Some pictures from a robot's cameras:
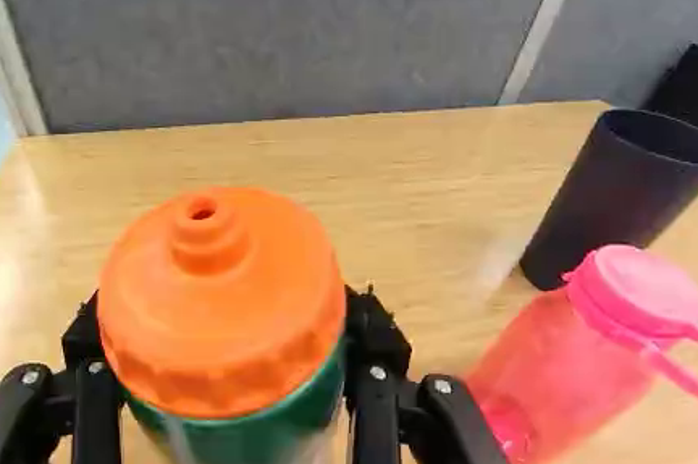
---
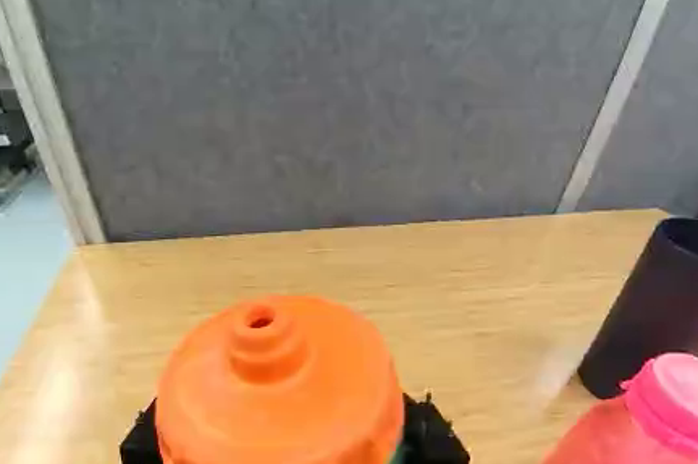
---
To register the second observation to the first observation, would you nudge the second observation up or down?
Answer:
up
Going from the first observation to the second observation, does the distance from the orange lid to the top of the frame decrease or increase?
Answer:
increase
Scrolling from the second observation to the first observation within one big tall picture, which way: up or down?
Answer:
down
